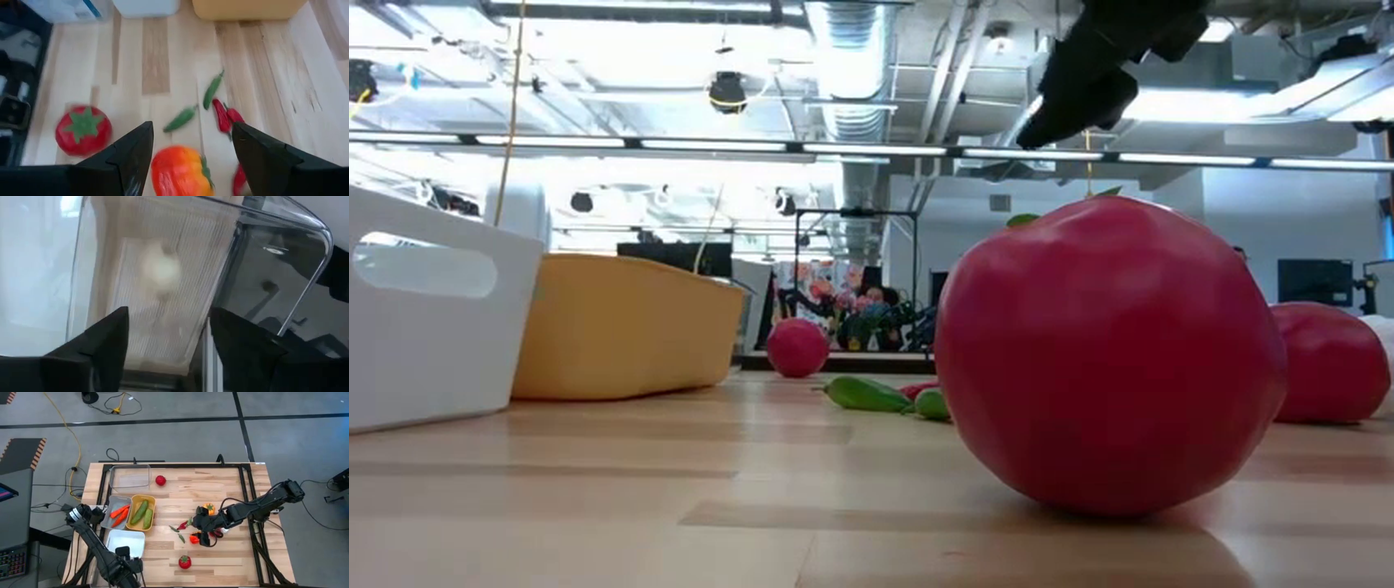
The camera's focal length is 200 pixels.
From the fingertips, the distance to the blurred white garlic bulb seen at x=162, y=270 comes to 5.3 inches.
